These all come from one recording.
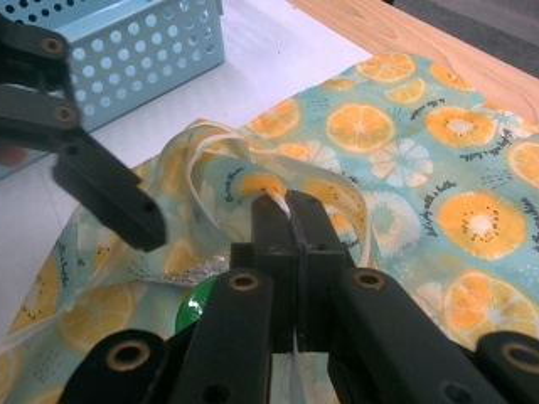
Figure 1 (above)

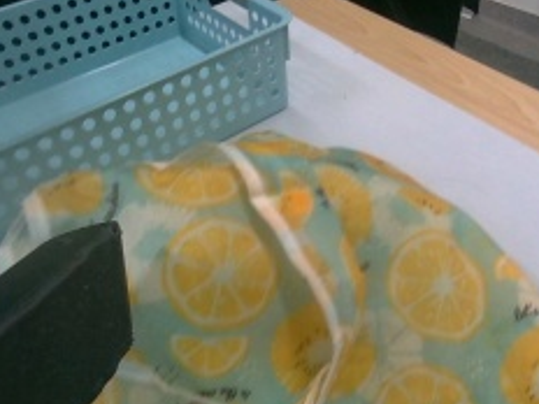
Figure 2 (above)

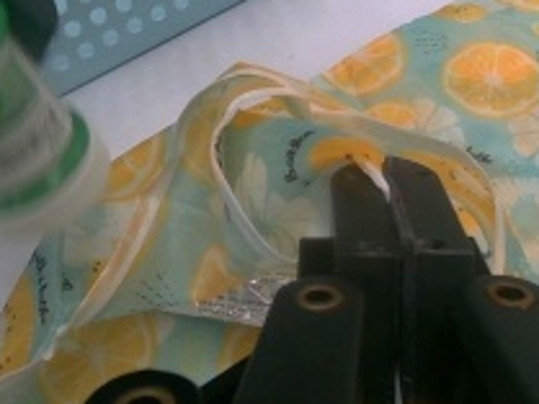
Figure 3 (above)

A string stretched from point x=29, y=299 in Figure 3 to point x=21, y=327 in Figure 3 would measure 1 cm.
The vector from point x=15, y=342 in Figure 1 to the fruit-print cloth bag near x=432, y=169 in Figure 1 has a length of 28 cm.
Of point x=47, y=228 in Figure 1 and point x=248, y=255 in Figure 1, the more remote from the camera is point x=47, y=228 in Figure 1.
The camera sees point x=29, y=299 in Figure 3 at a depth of 22 cm.
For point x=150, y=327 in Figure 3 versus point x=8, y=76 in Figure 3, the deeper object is point x=150, y=327 in Figure 3.
